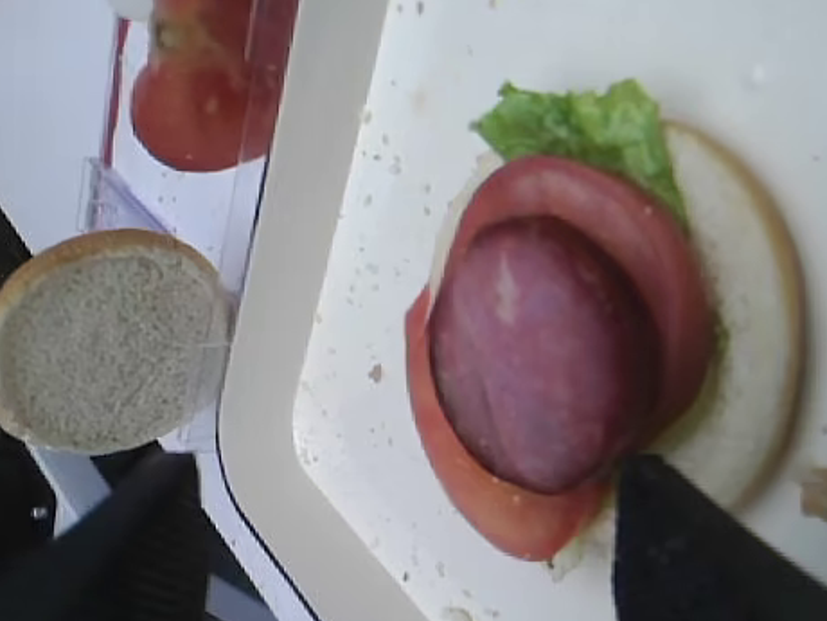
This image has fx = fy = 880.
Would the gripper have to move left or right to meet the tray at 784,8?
Right, as far as I can tell.
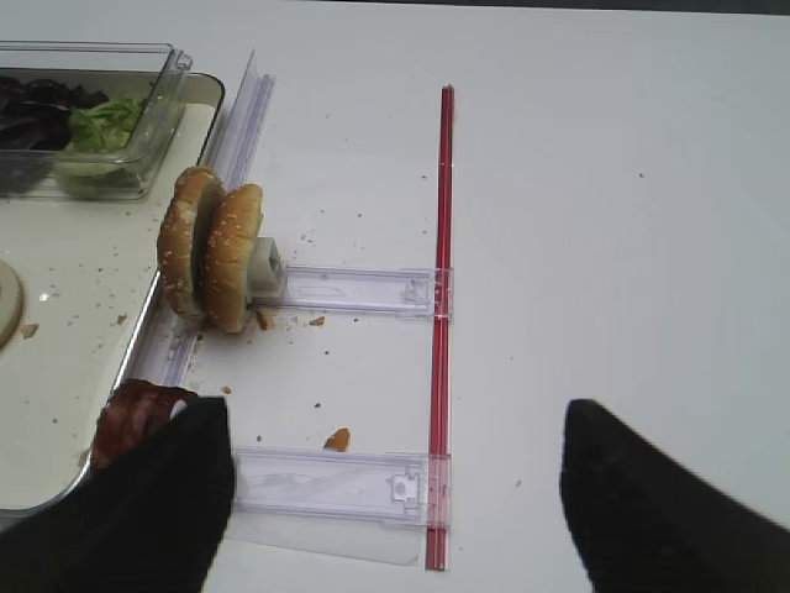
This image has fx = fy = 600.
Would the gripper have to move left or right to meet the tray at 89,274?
Left, as far as I can tell.
